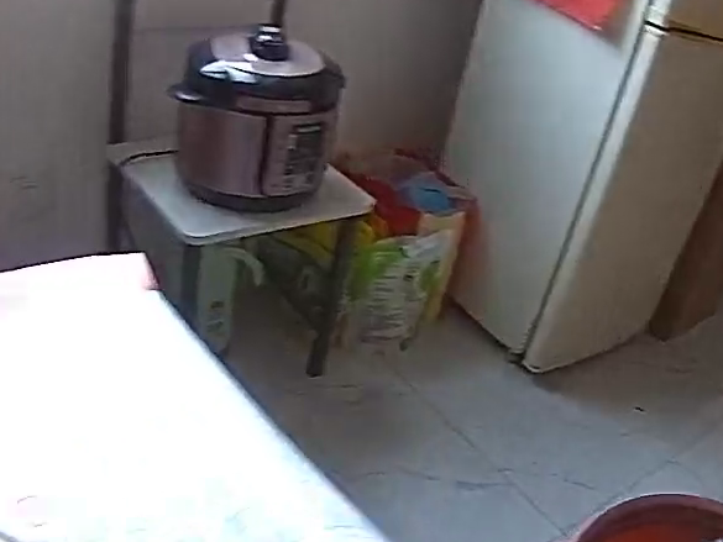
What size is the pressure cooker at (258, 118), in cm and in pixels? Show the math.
Physical size ≈ 25.9 cm
Endpoints: (178, 103), (334, 132)
Size in pixels = √((334 - 178)² + (132 - 103)²) = 159 px
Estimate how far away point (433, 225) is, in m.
1.651
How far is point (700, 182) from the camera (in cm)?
166.0
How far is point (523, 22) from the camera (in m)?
1.488
